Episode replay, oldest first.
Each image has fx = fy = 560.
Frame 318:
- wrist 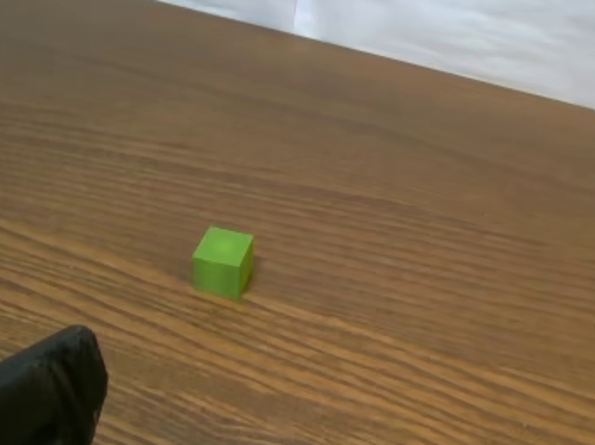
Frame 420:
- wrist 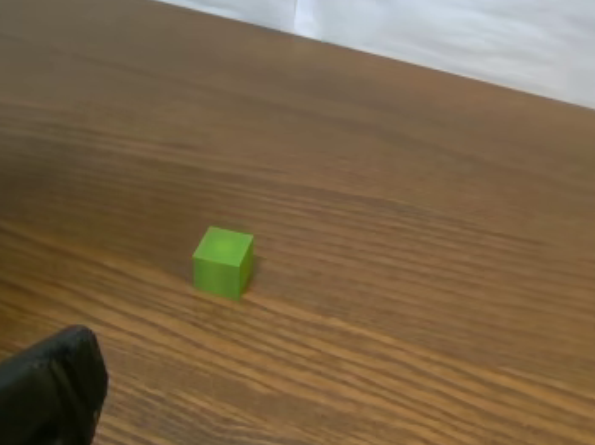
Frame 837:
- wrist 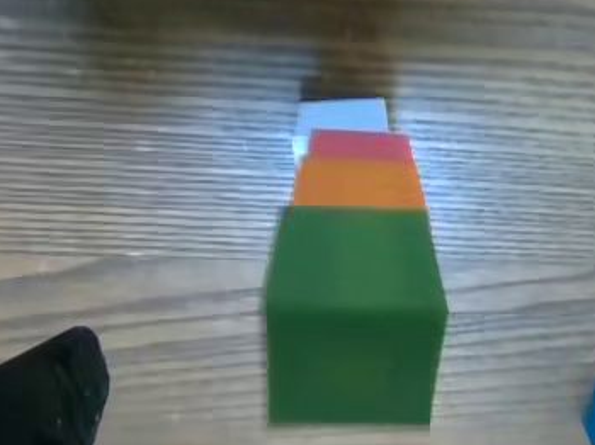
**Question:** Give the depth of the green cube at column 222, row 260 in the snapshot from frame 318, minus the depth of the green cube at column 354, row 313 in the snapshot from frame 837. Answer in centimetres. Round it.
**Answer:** 23 cm.

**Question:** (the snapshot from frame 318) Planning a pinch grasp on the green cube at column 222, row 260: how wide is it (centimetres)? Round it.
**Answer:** 3 cm.

